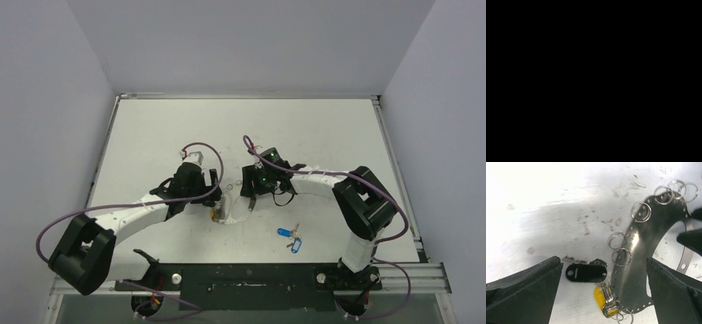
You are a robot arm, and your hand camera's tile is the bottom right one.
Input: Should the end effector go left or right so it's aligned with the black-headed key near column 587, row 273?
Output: Left, that's it.
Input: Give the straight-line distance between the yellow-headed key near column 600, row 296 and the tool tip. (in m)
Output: 0.065 m.
